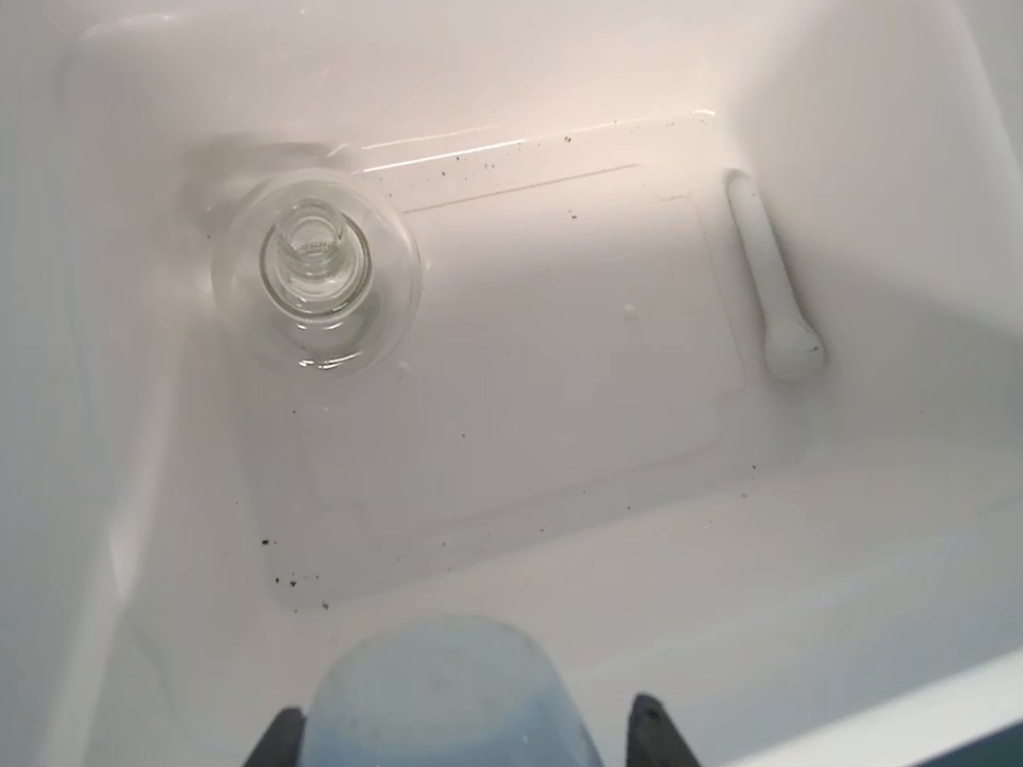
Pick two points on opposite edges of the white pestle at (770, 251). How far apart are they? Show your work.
True size ≈ 9.6 cm
Edges: (753, 178), (800, 380)
Size in the image = √((800 − 753)² + (380 − 178)²) = 207 px
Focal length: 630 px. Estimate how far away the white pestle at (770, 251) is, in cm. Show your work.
Depth = focal length × true size ÷ size in the image = 630 × 9.6 ÷ 207 = 29.2 cm
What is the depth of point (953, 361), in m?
0.25
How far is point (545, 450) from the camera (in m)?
0.29
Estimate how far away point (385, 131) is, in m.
0.28
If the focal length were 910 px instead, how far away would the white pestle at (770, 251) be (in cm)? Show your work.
Depth = focal length × true size ÷ size in the image = 910 × 9.6 ÷ 207 = 42.2 cm
